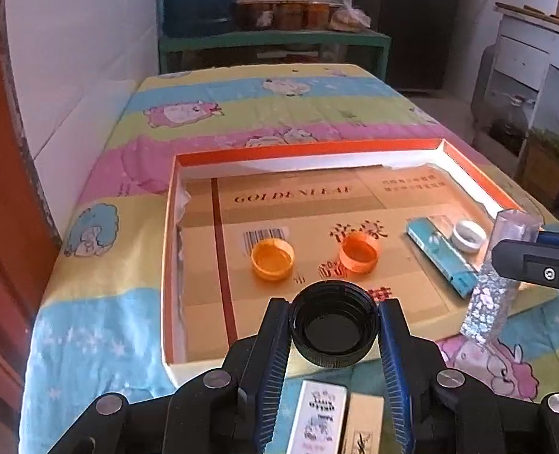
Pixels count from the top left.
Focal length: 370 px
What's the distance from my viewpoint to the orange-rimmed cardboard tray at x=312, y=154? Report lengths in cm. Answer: 37.1 cm or so.
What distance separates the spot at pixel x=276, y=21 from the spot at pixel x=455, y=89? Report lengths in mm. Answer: Just about 1728 mm.
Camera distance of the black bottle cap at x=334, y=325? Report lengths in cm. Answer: Close to 12.3 cm.
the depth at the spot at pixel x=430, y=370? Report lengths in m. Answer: Approximately 0.081 m.
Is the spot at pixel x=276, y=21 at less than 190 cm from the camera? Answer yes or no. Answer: yes
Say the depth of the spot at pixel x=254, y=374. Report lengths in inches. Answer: I'd estimate 3.3 in.
